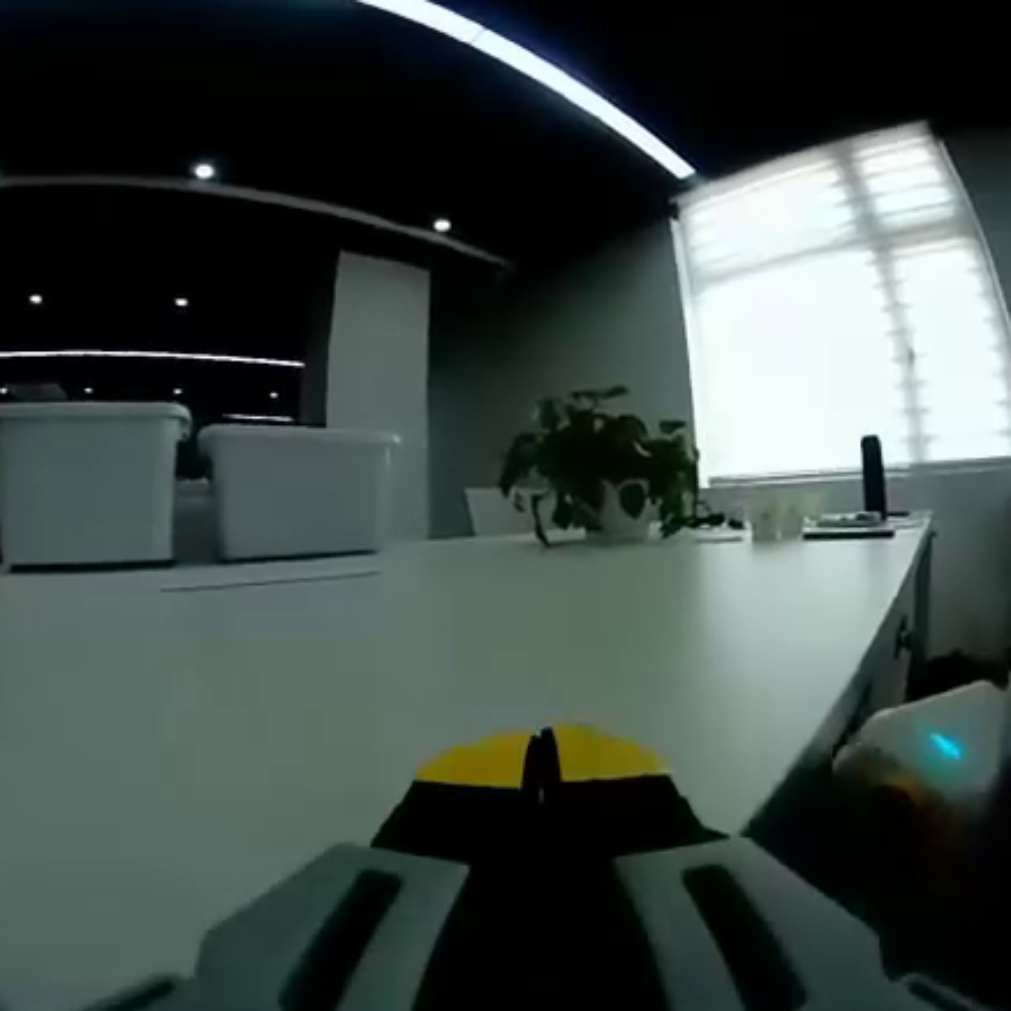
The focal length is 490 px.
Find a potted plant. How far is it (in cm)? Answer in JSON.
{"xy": [591, 461], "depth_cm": 92.2}
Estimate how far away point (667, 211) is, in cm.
261.4
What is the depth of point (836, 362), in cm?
196.3
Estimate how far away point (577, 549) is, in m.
0.874
